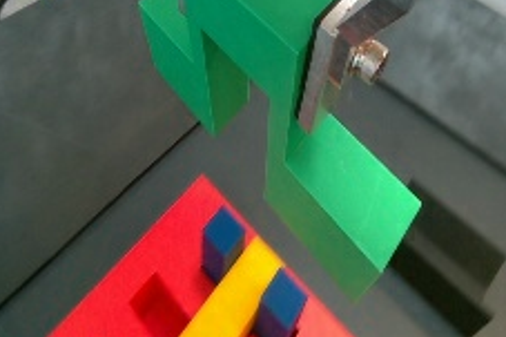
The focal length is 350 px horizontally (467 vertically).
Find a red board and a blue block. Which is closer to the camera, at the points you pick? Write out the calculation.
Red board: at (146, 302), depth ~ 36.7 cm
Blue block: at (224, 235), depth ~ 32.1 cm
Compare the depths: 32.1 < 36.7
Closer: blue block
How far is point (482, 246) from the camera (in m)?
0.416
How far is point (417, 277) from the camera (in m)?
0.404
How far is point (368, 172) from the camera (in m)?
0.157
